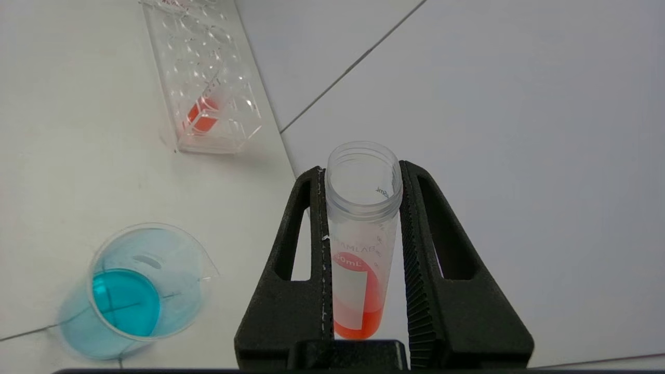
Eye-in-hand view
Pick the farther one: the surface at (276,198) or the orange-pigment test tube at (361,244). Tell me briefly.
The surface at (276,198), I'd say.

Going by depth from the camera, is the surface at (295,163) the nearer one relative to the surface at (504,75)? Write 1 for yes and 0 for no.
0

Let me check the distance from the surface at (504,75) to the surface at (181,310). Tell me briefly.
The distance is about 0.389 m.

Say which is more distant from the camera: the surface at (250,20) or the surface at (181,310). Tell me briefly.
It would be the surface at (250,20).

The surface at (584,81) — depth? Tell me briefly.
I'd estimate 0.291 m.

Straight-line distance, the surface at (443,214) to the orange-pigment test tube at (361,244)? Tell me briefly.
My estimate is 0.033 m.

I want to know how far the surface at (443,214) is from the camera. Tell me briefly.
0.101 m or so.

